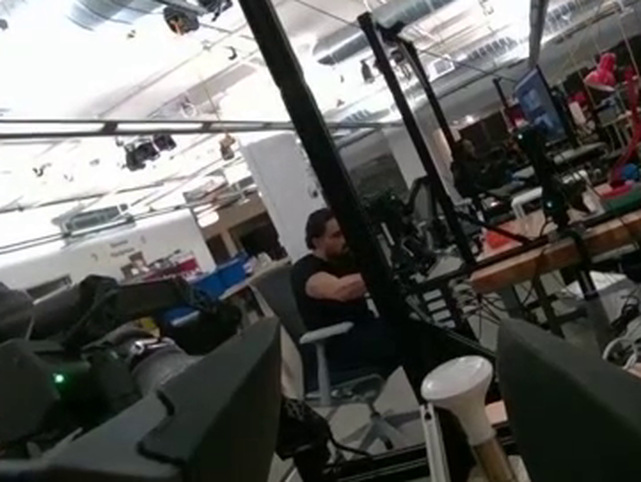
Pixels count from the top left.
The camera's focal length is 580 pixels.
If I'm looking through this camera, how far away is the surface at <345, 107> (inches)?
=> Estimated at 209.5 in.
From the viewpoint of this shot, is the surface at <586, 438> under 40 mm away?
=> No
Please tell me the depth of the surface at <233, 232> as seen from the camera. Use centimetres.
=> Its depth is about 560.8 cm.
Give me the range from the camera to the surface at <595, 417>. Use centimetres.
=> Estimated at 7.1 cm.
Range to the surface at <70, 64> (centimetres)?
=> It's roughly 367.6 cm from the lens.
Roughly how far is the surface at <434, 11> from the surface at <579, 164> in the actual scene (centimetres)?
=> Somewhere around 263.4 cm.
